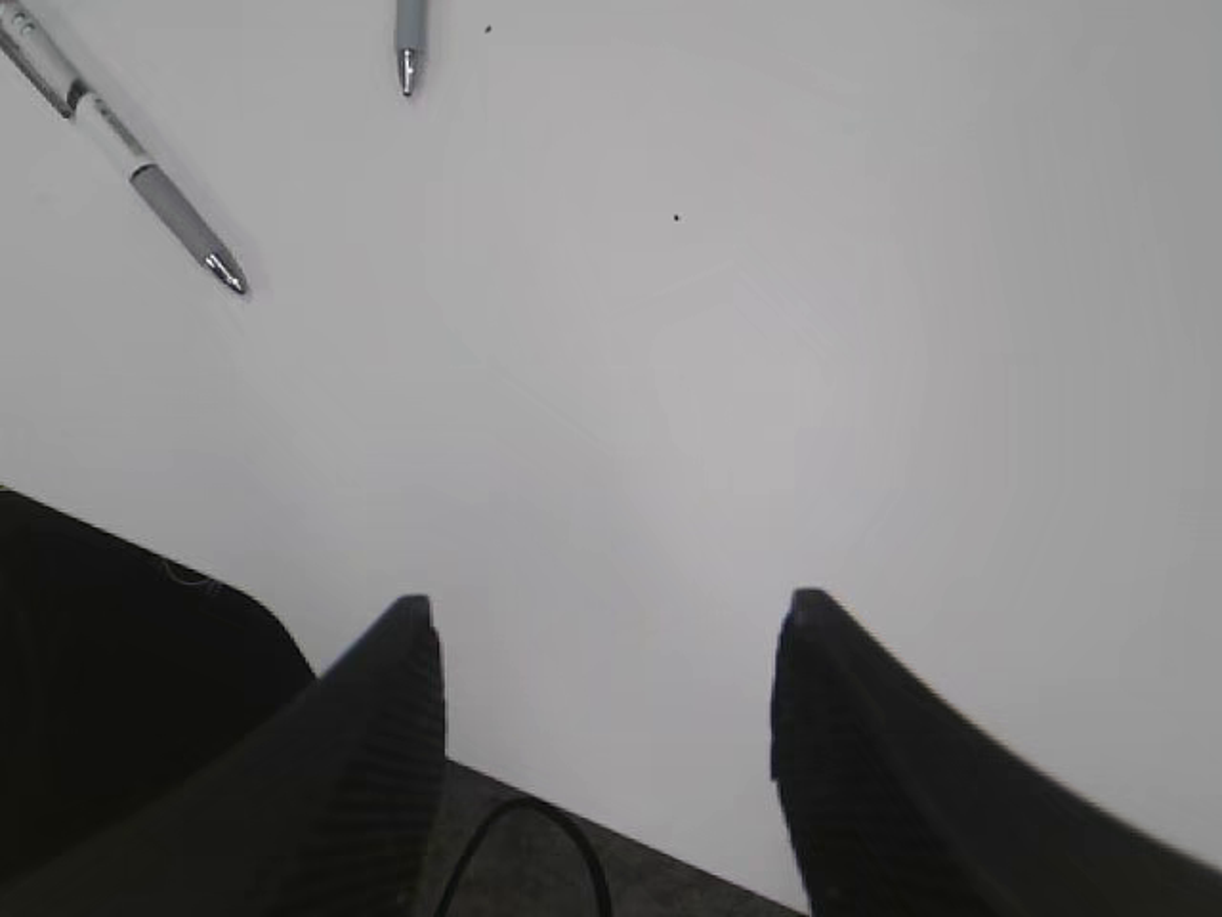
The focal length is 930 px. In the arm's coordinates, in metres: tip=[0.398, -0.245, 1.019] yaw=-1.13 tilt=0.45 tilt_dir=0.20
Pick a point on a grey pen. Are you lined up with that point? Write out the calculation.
Grey pen: at (27, 42)
Where the gripper would land: (525, 494)
Error right in the image ≈ -0.181 m
Error up in the image ≈ 0.168 m
Image right, in the arm's axes = (cos(yaw), sin(yaw)) = (cos(-1.13), sin(-1.13)) = (0.427, -0.904)
Image up, in the arm's axes = (-sin(yaw), cos(yaw)) = (0.904, 0.427)
Move = error right × image right + error up × image up = -0.181 × (0.427, -0.904) + 0.168 × (0.904, 0.427) = (0.075, 0.235) m
Goal = tip + move = (0.398, -0.245) + (0.075, 0.235) = (0.473, -0.010) m
Distance to move = √(0.075² + 0.235²) = 0.247 m
Lined up (within 0.02 m)? 0.247 ≥ 0.02, so no
